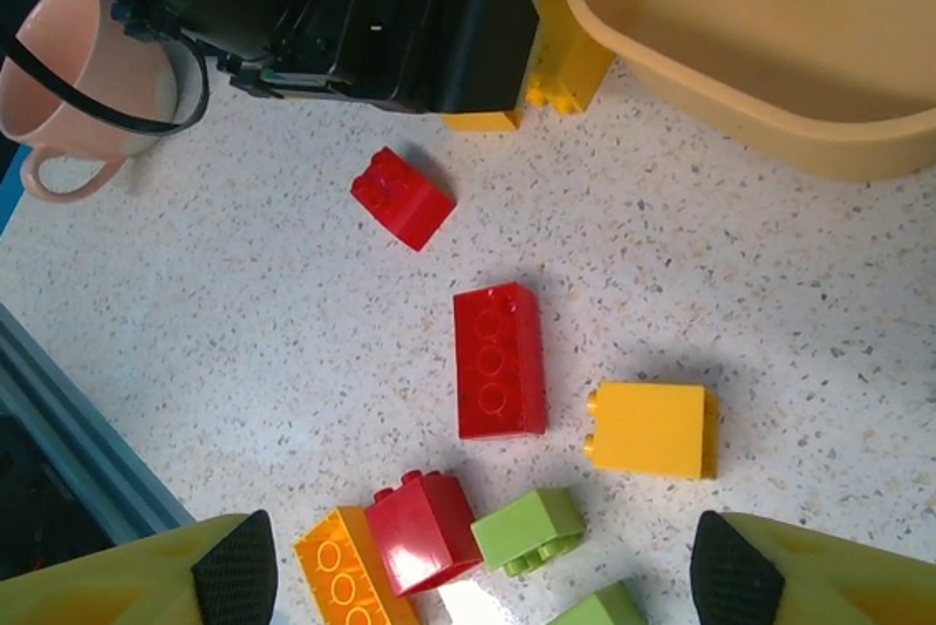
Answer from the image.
If the small red lego located at x=421, y=521 were knocked directly away from the yellow brick located at x=656, y=430, would it slide toward the left or right edge of the picture? Answer in JSON. Answer: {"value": "left"}
If a tracker's offset is estimated x minus true x (rightward positive), and it put the estimate on the yellow brick located at x=656, y=430 when the truth was the small red lego located at x=421, y=521, is the offset positive or negative? Answer in JSON. Answer: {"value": "positive"}
